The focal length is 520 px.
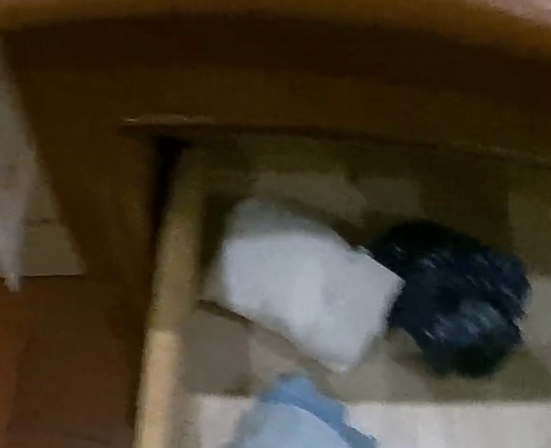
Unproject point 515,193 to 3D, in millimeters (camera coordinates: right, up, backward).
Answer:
(173, 29, -349)

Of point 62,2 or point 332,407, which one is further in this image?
point 332,407

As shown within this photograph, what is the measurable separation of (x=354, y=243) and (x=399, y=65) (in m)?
0.175

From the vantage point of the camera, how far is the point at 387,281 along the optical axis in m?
0.235

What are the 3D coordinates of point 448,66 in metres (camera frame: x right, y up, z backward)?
(0.049, 0.046, -0.138)

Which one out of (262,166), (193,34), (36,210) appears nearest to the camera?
(193,34)

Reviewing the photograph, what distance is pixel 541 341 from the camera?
28.0 cm

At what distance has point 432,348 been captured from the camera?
0.819 ft

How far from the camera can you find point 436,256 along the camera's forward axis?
0.835ft

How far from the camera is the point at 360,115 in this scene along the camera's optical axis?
156 mm

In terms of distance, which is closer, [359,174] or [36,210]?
[359,174]

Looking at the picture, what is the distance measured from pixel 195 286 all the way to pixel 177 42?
13.2 cm

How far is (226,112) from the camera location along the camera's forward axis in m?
0.156

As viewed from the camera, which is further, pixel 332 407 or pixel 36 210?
pixel 36 210

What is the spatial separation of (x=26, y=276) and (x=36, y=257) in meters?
0.051

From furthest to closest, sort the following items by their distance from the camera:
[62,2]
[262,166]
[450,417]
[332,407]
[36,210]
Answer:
[36,210]
[262,166]
[450,417]
[332,407]
[62,2]

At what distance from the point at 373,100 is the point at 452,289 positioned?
0.131 m

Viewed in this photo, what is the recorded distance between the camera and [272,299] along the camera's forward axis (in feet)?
0.797

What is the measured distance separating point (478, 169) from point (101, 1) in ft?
1.047

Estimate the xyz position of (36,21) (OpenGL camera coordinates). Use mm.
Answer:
(-47, 44, -93)

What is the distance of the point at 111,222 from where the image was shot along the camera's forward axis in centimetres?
20.2

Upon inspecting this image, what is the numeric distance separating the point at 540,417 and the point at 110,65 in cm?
27.2

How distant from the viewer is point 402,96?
0.149m
